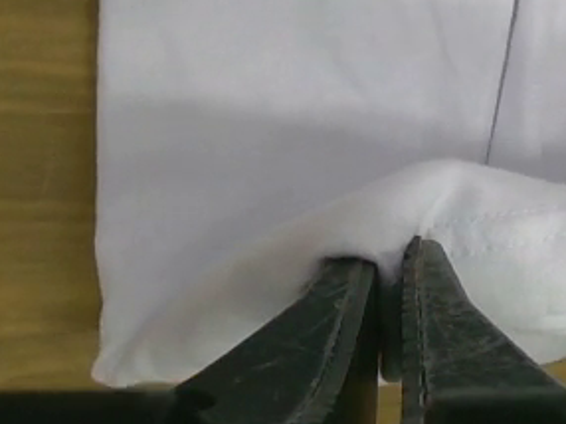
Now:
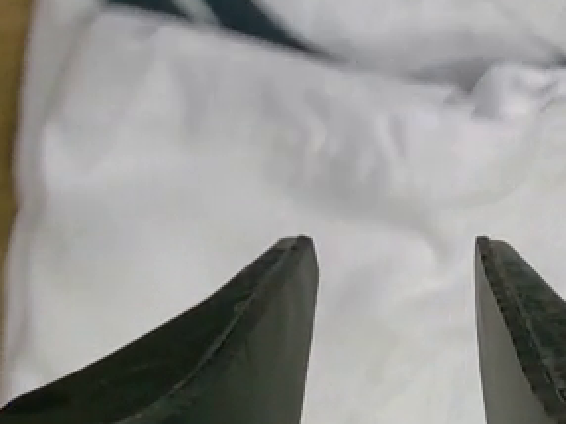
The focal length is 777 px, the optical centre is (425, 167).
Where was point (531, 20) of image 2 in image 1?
out of view
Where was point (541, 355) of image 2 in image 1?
on the gripper
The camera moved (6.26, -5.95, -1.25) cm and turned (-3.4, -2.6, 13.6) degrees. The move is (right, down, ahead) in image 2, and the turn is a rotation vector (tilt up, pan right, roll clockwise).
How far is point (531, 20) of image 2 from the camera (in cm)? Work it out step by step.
In image 1: out of view, so can't triangulate
Estimated depth: about 30.0 cm
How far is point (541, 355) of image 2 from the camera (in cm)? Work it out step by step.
In image 1: it moves with the camera, so can't triangulate
Estimated depth: about 8.7 cm
